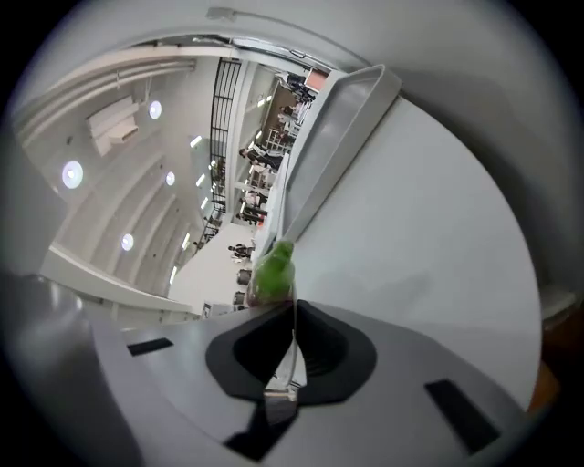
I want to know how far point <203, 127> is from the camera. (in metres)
3.693 m
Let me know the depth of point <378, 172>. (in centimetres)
13.5 cm
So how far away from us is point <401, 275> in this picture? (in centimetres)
9.1 cm
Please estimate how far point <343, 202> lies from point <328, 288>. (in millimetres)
129 mm
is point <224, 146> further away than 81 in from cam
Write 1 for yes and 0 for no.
1
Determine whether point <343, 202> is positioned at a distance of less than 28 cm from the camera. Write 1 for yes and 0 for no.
1
